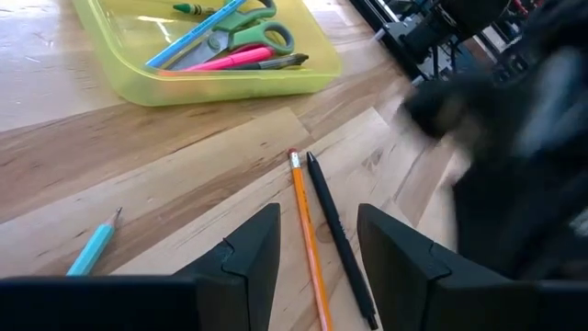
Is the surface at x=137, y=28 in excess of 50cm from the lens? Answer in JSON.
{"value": false}
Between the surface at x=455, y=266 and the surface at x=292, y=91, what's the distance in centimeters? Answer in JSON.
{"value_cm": 24.9}
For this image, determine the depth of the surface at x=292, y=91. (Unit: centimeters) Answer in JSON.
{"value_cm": 28.9}
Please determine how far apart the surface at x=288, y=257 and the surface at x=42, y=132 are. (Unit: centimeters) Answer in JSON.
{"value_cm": 16.0}
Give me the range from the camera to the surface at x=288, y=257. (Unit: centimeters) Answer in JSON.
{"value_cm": 20.5}
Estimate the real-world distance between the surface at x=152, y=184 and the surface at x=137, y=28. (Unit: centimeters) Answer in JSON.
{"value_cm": 13.2}
